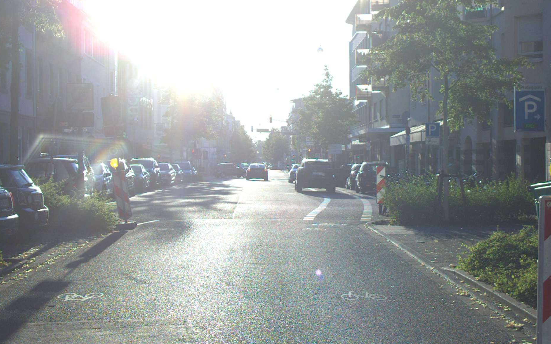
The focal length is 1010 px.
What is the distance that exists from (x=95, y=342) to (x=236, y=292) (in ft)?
9.99

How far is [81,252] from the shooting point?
1647 centimetres

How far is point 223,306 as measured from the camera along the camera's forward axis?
33.9 feet

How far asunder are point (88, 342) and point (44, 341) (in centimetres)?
42

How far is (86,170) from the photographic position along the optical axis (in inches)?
872

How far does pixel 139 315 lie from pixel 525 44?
2805 centimetres

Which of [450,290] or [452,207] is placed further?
[452,207]

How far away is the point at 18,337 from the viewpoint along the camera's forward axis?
881 centimetres

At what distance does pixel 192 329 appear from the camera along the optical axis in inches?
352

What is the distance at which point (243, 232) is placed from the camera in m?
20.1

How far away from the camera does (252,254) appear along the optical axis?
51.0 feet

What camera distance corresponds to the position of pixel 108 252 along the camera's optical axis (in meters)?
16.4

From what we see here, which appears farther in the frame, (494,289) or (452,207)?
(452,207)

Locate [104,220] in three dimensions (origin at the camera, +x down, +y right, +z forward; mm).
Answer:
(1007, -3597, 21217)

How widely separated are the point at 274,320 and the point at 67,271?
5.20 metres

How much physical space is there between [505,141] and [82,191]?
70.5 ft

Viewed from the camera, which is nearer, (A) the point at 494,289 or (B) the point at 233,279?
(A) the point at 494,289

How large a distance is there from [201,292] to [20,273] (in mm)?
3323

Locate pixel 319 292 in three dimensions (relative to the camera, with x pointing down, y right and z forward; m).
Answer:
(1.36, 0.50, 11.51)

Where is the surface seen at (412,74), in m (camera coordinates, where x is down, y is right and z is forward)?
(-2.19, 3.11, 22.89)

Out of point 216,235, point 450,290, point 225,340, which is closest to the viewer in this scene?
point 225,340

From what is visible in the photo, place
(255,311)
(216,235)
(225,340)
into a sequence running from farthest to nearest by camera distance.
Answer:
(216,235) → (255,311) → (225,340)

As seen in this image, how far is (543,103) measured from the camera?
33.5 metres
